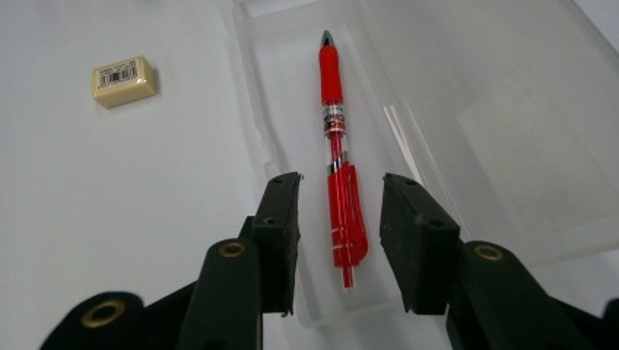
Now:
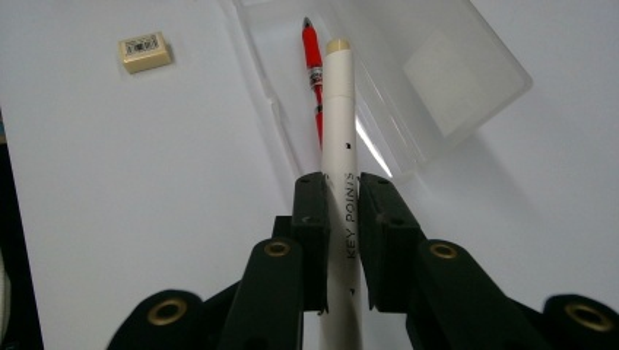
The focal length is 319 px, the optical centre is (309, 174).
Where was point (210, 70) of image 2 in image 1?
[201, 104]
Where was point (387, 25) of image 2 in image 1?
[437, 39]
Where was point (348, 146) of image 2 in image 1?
moved
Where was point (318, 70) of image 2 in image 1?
[336, 110]
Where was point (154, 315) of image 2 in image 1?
on the gripper
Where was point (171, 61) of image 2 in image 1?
[155, 93]
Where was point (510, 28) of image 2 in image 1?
out of view
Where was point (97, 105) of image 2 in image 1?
[64, 149]
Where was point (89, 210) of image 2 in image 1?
[35, 293]
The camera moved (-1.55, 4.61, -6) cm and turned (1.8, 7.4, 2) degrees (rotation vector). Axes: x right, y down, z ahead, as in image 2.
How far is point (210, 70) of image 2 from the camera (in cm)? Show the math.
Match in image 1: (201, 104)
Lens distortion: small
Without the rotation = (201, 104) rotated by (-1.8, -7.4, -2) degrees = (151, 116)
Disparity in x = 151 - 210 = -59 px
Pixels from centre = 151 - 309 = -158 px
Depth = (focal length × move right - pixels from centre × move ahead) / disparity = (319 × (-1.55) - (-158) × (-6)) / (-59) = (-494.45 - 948) / (-59) = -1442.45 / (-59) = 24.4 cm
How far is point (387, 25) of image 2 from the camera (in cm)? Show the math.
Match in image 1: (437, 39)
Lens distortion: small
Without the rotation = (437, 39) rotated by (-1.8, -7.4, -2) degrees = (386, 52)
Disparity in y = 52 - 25 = 27 px
Pixels from centre = 52 - 174 = -122 px
Depth = (focal length × move down - pixels from centre × move ahead) / disparity = (319 × 4.61 - (-122) × (-6)) / 27 = (1470.59 - 732) / 27 = 738.59 / 27 = 27.4 cm
